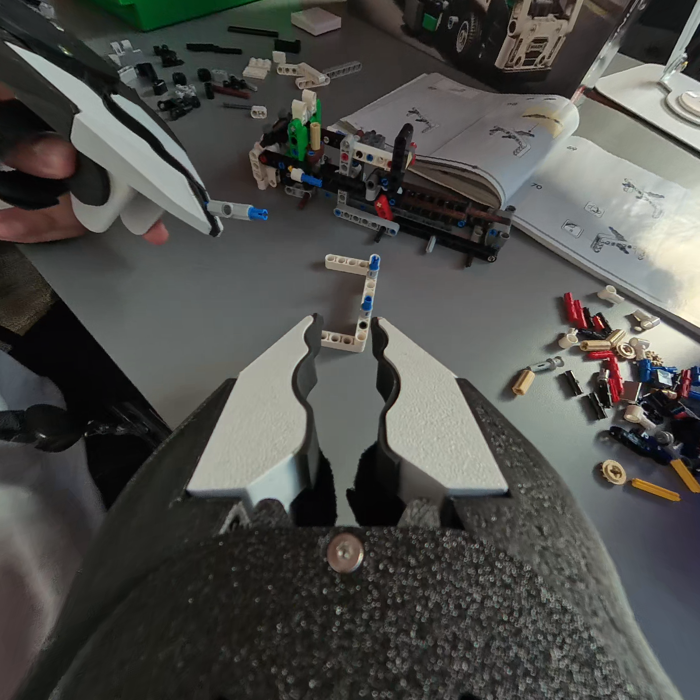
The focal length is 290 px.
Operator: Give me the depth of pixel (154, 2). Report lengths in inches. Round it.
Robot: Approximately 14 in
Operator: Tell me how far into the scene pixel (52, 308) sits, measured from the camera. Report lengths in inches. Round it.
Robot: Approximately 13 in
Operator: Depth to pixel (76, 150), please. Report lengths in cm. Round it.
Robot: Approximately 14 cm
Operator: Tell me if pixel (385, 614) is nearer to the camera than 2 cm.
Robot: No
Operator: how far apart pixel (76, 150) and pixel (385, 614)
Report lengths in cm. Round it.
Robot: Approximately 22 cm
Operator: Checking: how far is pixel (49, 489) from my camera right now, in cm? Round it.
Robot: Approximately 20 cm
